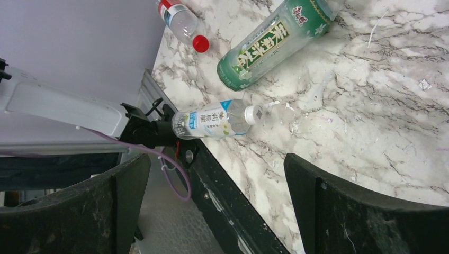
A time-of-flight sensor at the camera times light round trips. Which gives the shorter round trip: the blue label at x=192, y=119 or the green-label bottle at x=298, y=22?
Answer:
The green-label bottle.
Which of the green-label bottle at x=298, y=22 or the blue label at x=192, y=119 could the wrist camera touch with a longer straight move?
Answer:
The blue label.
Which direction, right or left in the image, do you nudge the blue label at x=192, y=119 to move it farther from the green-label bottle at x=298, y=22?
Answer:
Left.
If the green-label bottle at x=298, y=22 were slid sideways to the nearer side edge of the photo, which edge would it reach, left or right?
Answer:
Right.
